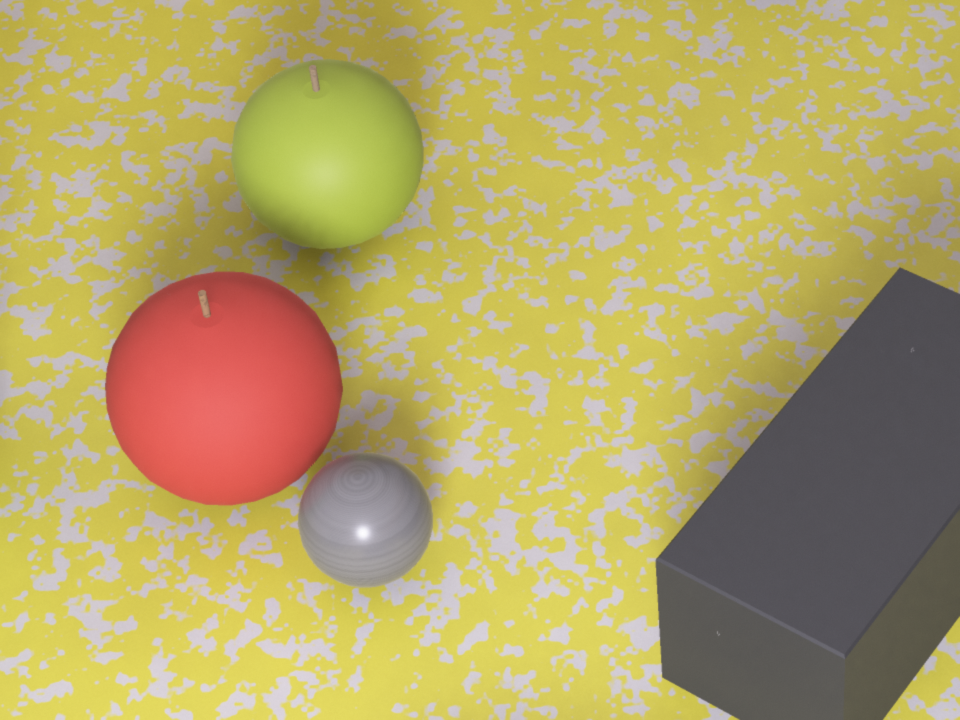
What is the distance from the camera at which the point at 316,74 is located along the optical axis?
932 millimetres

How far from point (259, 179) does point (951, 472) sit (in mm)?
270

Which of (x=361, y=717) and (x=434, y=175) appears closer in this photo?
(x=361, y=717)

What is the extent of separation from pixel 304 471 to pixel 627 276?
146mm

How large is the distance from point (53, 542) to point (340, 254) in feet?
0.502

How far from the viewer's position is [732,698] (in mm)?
821

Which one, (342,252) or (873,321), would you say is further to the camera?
(342,252)

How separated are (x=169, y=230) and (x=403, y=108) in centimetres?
10.2

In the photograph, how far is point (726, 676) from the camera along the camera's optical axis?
2.673 ft

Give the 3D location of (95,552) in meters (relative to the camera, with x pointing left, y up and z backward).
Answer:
(0.126, -0.063, -0.892)

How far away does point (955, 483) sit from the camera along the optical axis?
80.4 centimetres

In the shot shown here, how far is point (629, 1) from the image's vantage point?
104.9cm

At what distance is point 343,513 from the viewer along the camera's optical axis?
84.4 cm

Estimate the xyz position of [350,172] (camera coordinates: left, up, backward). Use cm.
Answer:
(4.4, 6.4, -93.1)

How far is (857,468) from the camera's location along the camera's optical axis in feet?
2.658

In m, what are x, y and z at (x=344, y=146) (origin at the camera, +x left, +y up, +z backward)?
(0.046, 0.073, -0.929)

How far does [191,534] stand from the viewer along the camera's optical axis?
894 millimetres

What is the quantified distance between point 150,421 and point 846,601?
0.228 metres

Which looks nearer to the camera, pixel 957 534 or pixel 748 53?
pixel 957 534

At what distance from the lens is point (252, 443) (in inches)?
33.67

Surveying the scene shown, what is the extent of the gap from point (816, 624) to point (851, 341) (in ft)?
0.354
